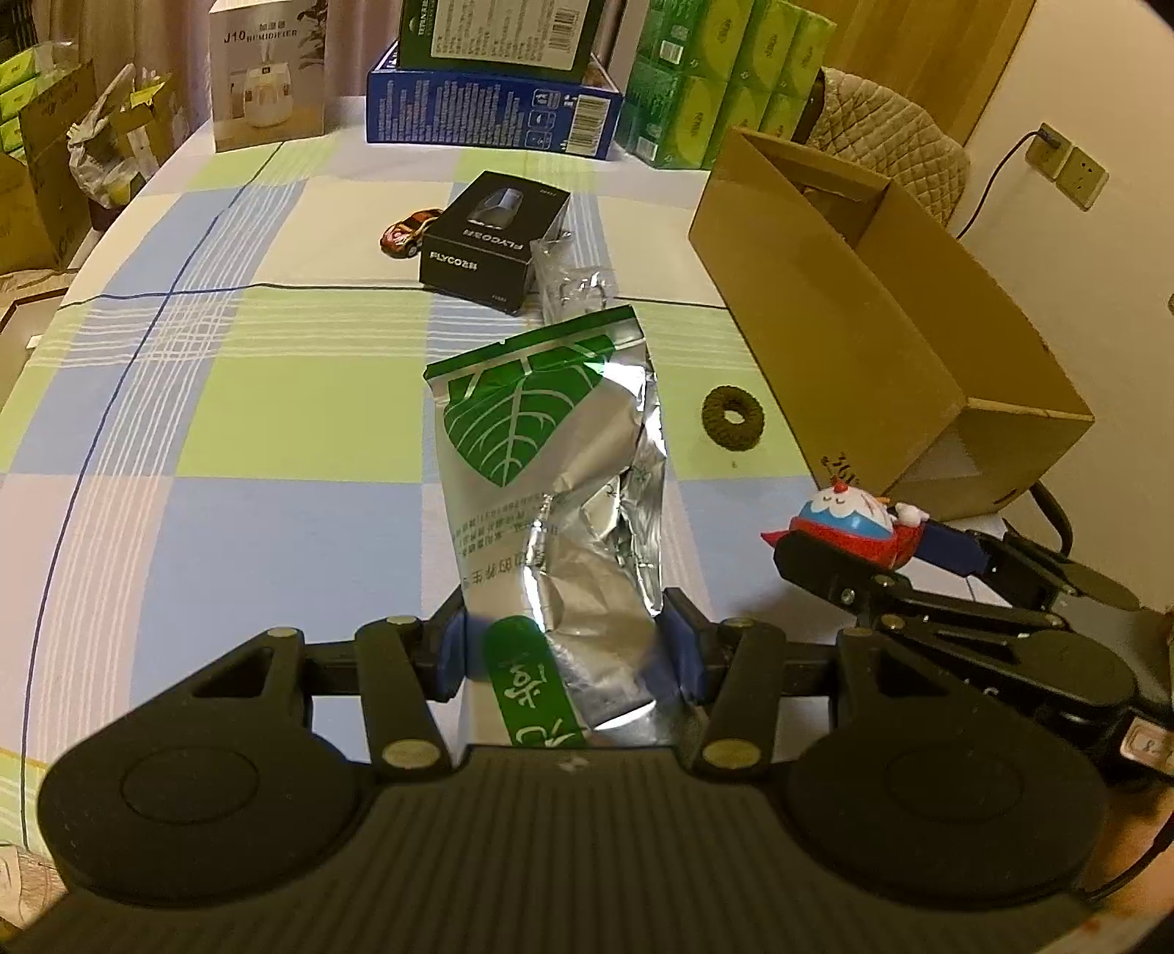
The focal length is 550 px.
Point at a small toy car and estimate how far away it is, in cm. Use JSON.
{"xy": [401, 240], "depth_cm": 38.6}
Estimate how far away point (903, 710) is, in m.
0.06
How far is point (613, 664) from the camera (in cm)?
11.9
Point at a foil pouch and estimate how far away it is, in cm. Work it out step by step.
Position in the image: (548, 419)
Endpoints: (453, 545), (660, 523)
Size in the image = sqrt((660 - 453)^2 + (545 - 523)^2) = 208 px
Real size ≈ 5.4 cm
Distance from the camera = focal length * real size / size in the image = 550 * 5.4 / 208 = 14.3 cm
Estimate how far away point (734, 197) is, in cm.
41.1
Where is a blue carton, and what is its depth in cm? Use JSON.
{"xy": [438, 107], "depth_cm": 48.9}
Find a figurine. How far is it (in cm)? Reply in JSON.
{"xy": [841, 514], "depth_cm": 18.8}
